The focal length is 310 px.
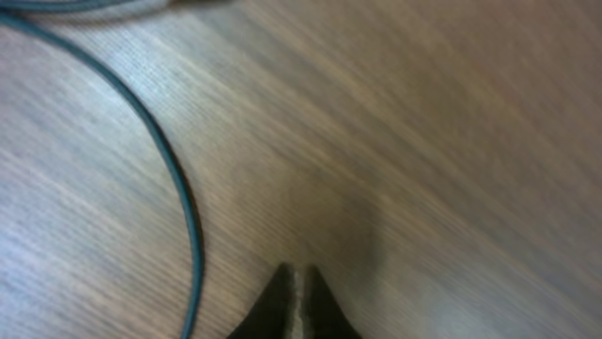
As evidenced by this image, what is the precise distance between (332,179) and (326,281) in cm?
7.5

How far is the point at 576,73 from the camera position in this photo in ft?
0.605

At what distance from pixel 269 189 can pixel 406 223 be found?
75 mm

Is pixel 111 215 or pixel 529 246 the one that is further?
pixel 529 246

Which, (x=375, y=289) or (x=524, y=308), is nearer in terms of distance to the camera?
(x=375, y=289)

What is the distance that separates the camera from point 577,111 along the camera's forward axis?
186 millimetres

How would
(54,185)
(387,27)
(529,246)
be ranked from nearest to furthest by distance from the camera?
(54,185)
(387,27)
(529,246)

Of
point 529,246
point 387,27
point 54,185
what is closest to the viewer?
point 54,185

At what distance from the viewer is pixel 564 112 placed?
18.4cm

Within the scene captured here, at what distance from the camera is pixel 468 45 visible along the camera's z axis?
0.541 feet

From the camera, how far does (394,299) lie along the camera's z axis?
0.161m

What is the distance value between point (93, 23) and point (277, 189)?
0.101 m

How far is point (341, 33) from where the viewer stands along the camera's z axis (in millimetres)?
147

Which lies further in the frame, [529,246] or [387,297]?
[529,246]

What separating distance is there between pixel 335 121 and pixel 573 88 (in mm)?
157

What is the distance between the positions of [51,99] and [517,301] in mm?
261

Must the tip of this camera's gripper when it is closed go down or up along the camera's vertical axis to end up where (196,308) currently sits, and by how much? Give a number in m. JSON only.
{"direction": "down", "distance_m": 0.028}

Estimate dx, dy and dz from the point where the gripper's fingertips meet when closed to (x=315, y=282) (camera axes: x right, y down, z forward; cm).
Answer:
(0.8, 2.2, 5.5)

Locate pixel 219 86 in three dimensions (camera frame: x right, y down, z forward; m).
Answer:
(-0.036, -0.037, 0.134)

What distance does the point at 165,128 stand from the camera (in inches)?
5.10

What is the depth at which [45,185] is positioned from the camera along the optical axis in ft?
0.393

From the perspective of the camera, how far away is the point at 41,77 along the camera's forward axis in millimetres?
118

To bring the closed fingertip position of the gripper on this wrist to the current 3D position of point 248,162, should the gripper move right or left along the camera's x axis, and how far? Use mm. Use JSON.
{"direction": "left", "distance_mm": 23}

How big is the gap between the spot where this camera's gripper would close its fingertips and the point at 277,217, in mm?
51

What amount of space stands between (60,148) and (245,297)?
100mm

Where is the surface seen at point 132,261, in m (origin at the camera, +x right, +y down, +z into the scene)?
(-0.072, 0.039, 0.129)

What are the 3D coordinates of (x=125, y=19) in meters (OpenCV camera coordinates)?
(-0.072, -0.062, 0.124)
